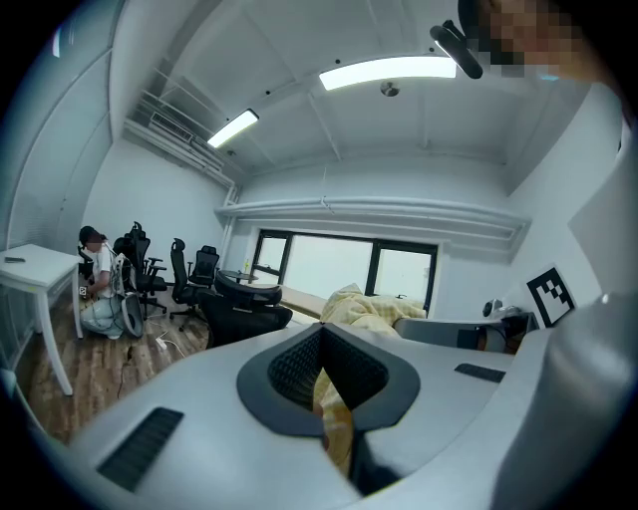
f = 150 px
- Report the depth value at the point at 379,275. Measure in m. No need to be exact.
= 2.36
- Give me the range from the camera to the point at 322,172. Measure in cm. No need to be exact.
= 270
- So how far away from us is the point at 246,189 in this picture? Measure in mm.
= 3709
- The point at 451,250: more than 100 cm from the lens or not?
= yes
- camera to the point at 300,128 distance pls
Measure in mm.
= 2223
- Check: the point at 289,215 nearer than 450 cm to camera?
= yes
